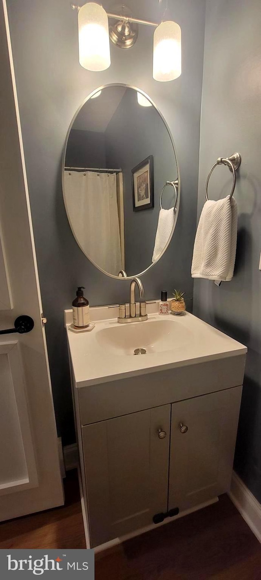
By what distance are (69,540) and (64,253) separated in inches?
48.1

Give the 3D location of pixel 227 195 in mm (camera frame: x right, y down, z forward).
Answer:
(426, -414, 1093)

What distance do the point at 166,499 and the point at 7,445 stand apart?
2.21 feet

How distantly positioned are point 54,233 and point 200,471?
1.18m

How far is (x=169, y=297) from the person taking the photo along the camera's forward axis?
1378 mm

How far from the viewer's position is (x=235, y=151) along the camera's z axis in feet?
3.35

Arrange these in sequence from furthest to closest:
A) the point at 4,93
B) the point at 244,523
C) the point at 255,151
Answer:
the point at 244,523 > the point at 255,151 > the point at 4,93

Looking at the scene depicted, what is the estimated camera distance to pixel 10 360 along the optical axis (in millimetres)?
908

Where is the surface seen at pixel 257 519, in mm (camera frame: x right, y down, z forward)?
(539, 976, 1055)

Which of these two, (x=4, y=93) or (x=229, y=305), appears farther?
(x=229, y=305)

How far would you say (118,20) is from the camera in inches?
39.9

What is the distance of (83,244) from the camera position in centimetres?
115

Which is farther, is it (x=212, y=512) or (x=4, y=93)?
(x=212, y=512)

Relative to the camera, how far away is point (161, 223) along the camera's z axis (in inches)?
49.9

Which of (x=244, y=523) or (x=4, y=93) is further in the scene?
(x=244, y=523)

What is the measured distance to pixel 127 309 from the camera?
123 centimetres

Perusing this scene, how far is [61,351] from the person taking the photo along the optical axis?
124cm

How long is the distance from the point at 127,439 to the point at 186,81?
60.8 inches

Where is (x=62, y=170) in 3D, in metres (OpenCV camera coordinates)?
(-0.29, -0.51, 1.06)

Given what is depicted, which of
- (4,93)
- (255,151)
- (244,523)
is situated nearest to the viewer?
(4,93)

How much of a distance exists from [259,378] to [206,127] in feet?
3.82

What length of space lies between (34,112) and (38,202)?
343 millimetres

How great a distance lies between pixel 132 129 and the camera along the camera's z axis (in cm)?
113
